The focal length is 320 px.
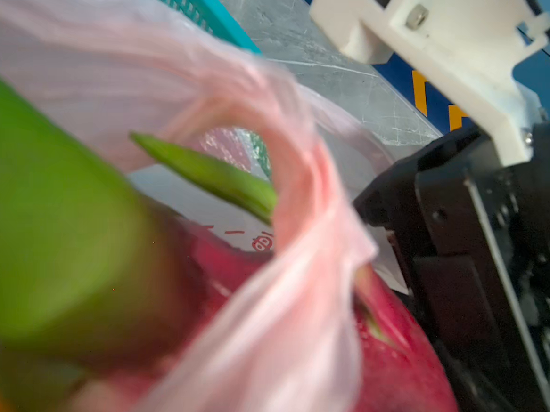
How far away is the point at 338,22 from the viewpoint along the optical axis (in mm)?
99

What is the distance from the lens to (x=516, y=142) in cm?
8.0

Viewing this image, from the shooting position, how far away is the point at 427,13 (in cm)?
8.5

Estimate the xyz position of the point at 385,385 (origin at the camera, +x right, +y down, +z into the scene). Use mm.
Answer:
(22, 32, 62)

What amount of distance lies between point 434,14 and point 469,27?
0.034 feet

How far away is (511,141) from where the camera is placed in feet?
0.265

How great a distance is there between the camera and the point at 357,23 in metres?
0.094

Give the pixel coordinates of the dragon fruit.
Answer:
[400, 356]

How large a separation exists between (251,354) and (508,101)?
0.299 feet

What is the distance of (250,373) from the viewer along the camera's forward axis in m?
0.056

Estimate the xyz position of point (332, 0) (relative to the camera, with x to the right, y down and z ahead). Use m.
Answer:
(0.019, -0.064, 0.098)

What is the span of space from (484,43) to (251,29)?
0.412 m

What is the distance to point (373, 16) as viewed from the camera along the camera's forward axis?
0.089 m

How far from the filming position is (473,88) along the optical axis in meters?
0.080
